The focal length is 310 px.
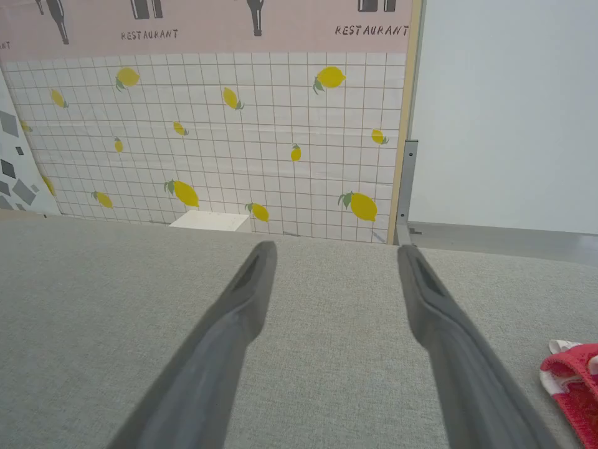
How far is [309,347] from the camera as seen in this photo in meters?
0.271

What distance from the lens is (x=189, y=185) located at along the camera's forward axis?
1047 mm

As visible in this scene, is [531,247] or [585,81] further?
[531,247]

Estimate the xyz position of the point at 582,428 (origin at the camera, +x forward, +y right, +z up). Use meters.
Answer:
(0.184, 0.191, -0.138)

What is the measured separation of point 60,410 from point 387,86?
2.686 ft

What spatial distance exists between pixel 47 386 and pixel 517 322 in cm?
41.4

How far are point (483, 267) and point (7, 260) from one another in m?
0.626

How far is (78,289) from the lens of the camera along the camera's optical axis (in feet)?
1.181

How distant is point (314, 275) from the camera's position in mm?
369

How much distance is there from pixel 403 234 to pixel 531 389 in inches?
31.66

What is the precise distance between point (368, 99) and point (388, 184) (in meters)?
0.240

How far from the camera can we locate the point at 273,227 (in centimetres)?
103.2

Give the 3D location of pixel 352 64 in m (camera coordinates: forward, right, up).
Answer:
(0.757, 0.135, 0.400)

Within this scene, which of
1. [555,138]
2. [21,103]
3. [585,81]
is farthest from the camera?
[21,103]

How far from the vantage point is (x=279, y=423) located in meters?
0.216

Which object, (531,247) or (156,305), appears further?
(531,247)

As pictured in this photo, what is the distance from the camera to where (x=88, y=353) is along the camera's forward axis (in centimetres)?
27.8

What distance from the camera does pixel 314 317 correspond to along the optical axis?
0.303 meters

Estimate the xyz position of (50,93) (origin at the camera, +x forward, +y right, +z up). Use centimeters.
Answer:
(102.0, -78.8, 41.5)

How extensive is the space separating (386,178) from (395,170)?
0.035m

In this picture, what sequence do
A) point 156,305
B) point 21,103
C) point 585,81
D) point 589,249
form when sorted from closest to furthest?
point 156,305, point 585,81, point 589,249, point 21,103

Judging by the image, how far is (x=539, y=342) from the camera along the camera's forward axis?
0.260 meters

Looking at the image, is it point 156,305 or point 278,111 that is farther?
point 278,111
